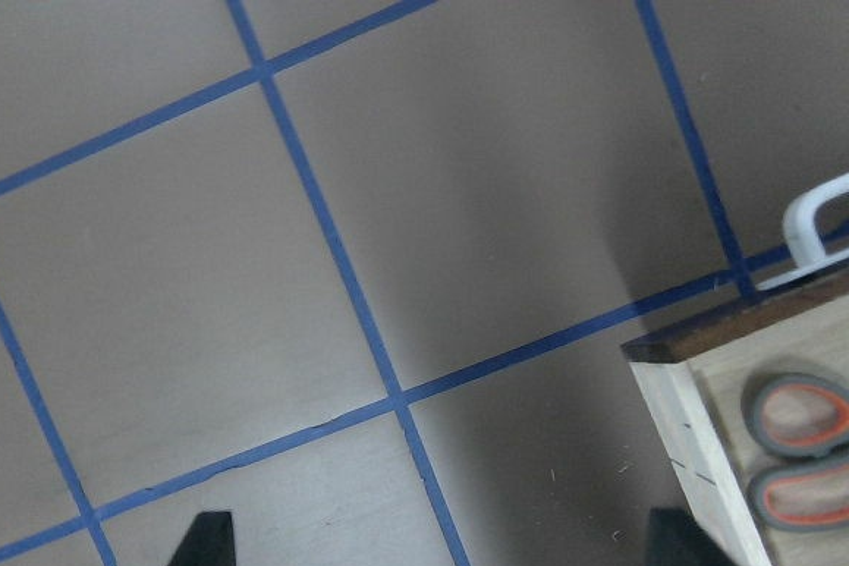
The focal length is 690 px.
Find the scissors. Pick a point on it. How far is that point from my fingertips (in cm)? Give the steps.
Where the fingertips would meet: pixel (441, 516), depth ≈ 15.9 cm
Scissors: pixel (798, 414), depth ≈ 32.6 cm
Ahead = object depth − fingertip depth = 32.6 − 15.9 = 16.7 cm
Right of the fingertips ≈ 18.2 cm
Down from the fingertips ≈ -0.8 cm
Total distance = √(ahead² + right² + down²) = √(16.7² + 18.2² + (-0.8)²) = 24.7 cm
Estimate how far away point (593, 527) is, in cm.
46.2
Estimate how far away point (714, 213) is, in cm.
43.6
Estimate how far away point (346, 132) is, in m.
0.449
